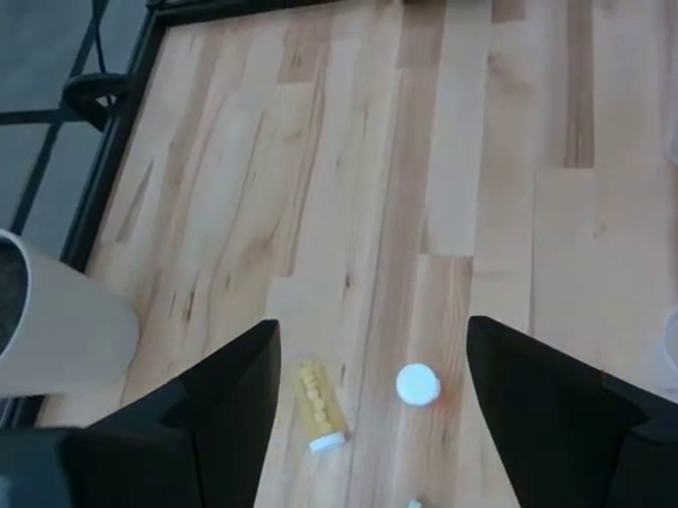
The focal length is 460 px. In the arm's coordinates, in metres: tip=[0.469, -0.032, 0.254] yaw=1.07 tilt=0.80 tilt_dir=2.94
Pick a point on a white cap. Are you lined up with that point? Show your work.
White cap: at (417, 380)
Where the gripper would land, going straight down: (449, 416)
Gap right in the image ~ -0.014 m
Gap up in the image ~ 0.019 m
Image right, in the arm's axes = (cos(yaw), sin(yaw)) = (cos(1.07), sin(1.07)) = (0.480, 0.877)
Image up, in the arm's axes = (-sin(yaw), cos(yaw)) = (-0.877, 0.480)
Move = gap right * image right + gap up * image up = -0.014 * (0.480, 0.877) + 0.019 * (-0.877, 0.480) = (-0.023, -0.003) m
Target = tip + move = (0.469, -0.032) + (-0.023, -0.003) = (0.446, -0.035) m
Distance to move = sqrt((-0.023)**2 + (-0.003)**2) = 0.023 m
Lined up (within 0.02 m)? 0.023 >= 0.02, so no
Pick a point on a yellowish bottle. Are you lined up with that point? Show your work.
Yellowish bottle: at (319, 409)
Where the gripper would land, going straight down: (449, 416)
Gap right in the image ~ -0.100 m
Gap up in the image ~ 0.008 m
Image right, in the arm's axes = (cos(yaw), sin(yaw)) = (cos(1.07), sin(1.07)) = (0.480, 0.877)
Image up, in the arm's axes = (-sin(yaw), cos(yaw)) = (-0.877, 0.480)
Move = gap right * image right + gap up * image up = -0.100 * (0.480, 0.877) + 0.008 * (-0.877, 0.480) = (-0.055, -0.084) m
Target = tip + move = (0.469, -0.032) + (-0.055, -0.084) = (0.414, -0.116) m
Distance to move = sqrt((-0.055)**2 + (-0.084)**2) = 0.100 m
Lined up (within 0.02 m)? 0.100 >= 0.02, so no
